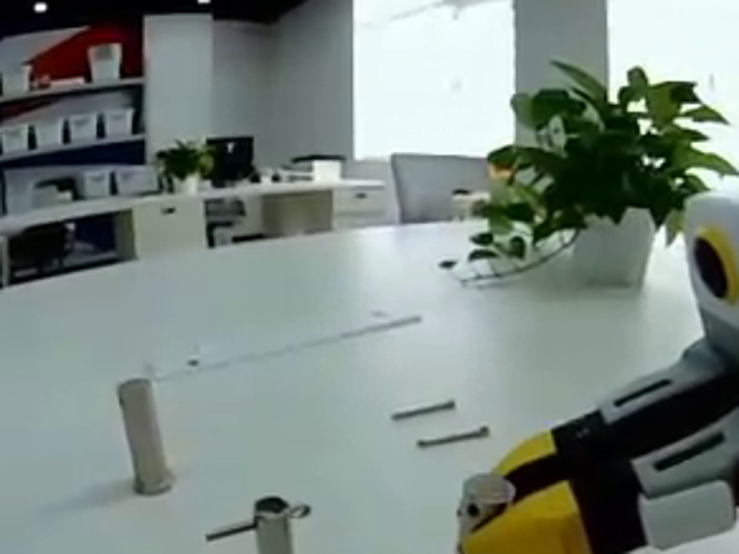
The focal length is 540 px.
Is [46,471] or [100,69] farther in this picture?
[100,69]

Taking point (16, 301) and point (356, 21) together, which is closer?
point (16, 301)

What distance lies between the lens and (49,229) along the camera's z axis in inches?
141.40

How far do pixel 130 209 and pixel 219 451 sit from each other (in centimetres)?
278.7

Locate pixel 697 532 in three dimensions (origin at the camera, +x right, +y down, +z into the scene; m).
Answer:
(0.106, 0.073, 0.132)

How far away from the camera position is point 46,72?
181.48 inches

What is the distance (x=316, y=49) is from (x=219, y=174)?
2080mm

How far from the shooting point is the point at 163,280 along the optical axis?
805 millimetres

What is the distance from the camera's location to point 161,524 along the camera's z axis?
0.799ft

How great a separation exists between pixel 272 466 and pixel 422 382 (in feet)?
0.540

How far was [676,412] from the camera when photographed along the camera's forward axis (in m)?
0.176

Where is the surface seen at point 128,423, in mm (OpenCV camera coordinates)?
(-131, 76, 262)

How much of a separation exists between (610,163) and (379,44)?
153.83 inches

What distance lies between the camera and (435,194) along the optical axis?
1796mm

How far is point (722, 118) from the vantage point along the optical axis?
2.208 ft

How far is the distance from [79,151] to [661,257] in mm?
5135

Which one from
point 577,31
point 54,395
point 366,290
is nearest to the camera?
point 54,395

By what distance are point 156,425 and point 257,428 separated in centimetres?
9.3

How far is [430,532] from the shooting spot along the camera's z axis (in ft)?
0.813

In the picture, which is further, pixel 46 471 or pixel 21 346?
pixel 21 346

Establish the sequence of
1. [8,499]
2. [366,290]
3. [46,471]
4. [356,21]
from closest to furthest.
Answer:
[8,499], [46,471], [366,290], [356,21]

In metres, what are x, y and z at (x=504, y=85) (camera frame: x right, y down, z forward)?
(0.850, -1.237, 3.188)

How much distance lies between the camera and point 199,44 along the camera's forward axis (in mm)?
5361
